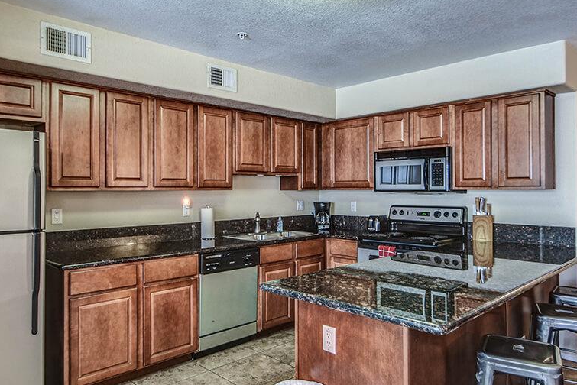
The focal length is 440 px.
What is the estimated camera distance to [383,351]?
6.17 feet

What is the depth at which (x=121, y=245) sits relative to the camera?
356 centimetres

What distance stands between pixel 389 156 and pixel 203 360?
103 inches

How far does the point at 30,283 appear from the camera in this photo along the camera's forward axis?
2453 millimetres

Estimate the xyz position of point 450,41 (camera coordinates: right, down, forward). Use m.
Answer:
(1.21, -1.13, 3.31)

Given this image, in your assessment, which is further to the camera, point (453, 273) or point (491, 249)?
point (491, 249)

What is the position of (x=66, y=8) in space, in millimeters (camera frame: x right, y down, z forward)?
(-1358, -1121, 2611)

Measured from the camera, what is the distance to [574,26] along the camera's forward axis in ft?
9.83

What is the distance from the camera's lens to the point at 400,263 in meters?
2.84

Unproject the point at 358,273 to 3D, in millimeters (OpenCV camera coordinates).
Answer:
(382, 447, 2444)

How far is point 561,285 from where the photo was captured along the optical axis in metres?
3.71

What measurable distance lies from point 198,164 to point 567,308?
112 inches

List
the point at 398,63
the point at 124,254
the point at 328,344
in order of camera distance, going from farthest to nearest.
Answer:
1. the point at 398,63
2. the point at 124,254
3. the point at 328,344

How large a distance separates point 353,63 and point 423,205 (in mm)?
1639

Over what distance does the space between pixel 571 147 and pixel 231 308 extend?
3046 mm

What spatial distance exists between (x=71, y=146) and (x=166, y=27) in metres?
1.07

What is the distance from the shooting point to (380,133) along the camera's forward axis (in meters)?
4.50

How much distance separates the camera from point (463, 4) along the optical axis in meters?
2.63

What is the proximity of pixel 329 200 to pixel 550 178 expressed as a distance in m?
2.46

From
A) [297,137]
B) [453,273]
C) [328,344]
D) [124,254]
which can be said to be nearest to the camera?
[328,344]

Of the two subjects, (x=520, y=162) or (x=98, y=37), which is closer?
(x=98, y=37)

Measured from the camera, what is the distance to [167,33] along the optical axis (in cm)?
304

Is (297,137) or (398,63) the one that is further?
(297,137)
